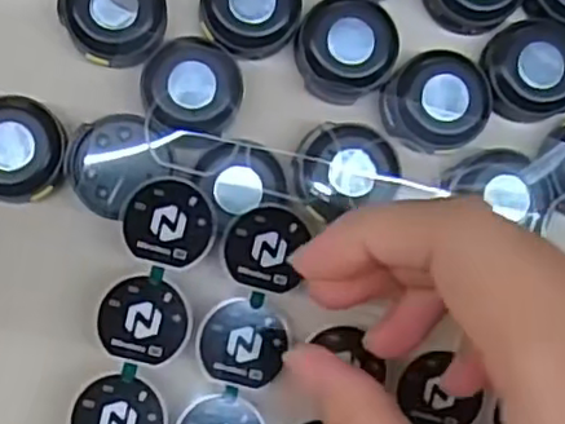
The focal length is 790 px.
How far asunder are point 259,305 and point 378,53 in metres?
0.081

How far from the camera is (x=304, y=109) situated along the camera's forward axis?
0.788 ft

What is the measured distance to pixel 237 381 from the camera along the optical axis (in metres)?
0.220

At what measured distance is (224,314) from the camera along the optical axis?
8.64 inches

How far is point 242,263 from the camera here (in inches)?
8.66

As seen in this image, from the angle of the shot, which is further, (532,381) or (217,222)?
(217,222)

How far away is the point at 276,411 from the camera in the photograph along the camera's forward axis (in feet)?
0.726

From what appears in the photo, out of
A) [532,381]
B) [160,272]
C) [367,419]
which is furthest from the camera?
[160,272]

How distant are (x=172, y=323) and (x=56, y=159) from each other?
5.7 cm

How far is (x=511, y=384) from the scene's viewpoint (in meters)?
0.150

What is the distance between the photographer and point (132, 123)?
0.220 m

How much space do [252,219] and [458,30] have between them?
8.6cm

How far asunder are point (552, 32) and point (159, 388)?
0.154 metres

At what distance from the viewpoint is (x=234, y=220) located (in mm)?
219

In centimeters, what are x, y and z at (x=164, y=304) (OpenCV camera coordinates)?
(-3.2, 2.6, 21.6)

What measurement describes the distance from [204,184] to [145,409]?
6.4cm

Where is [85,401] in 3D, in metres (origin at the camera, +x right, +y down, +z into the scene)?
(-0.053, 0.051, 0.209)

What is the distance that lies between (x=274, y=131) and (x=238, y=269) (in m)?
0.044

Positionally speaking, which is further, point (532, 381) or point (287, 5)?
point (287, 5)

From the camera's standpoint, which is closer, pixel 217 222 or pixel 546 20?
pixel 217 222

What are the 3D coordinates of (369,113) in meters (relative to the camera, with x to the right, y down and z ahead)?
(0.026, -0.030, 0.240)

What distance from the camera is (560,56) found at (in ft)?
0.777

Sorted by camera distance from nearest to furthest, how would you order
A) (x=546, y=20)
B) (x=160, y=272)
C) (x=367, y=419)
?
1. (x=367, y=419)
2. (x=160, y=272)
3. (x=546, y=20)
